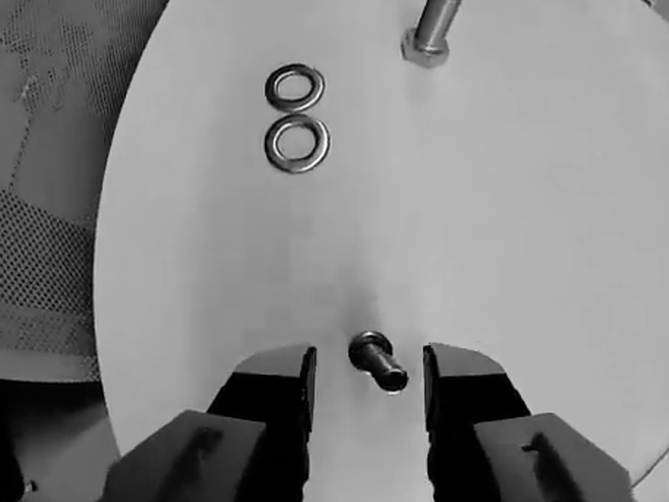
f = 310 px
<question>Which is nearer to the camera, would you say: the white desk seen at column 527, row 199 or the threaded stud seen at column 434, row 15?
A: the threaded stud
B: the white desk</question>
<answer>A: the threaded stud</answer>
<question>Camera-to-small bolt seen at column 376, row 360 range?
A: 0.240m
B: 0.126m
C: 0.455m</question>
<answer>B: 0.126m</answer>
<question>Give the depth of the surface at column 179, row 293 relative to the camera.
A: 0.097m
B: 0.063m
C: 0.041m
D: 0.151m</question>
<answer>D: 0.151m</answer>
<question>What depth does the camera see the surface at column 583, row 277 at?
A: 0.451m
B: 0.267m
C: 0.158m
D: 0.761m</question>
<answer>C: 0.158m</answer>
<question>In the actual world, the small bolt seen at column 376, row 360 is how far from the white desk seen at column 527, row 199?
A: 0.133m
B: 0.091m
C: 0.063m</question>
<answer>A: 0.133m</answer>
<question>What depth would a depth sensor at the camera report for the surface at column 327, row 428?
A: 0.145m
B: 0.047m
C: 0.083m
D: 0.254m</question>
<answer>A: 0.145m</answer>
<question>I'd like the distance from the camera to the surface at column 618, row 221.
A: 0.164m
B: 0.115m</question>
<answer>A: 0.164m</answer>
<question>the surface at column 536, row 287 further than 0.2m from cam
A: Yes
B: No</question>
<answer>B: No</answer>
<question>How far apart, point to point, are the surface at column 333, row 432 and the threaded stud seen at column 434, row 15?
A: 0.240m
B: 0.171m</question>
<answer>A: 0.240m</answer>
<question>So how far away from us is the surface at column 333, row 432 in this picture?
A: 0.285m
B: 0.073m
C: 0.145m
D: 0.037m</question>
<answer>C: 0.145m</answer>
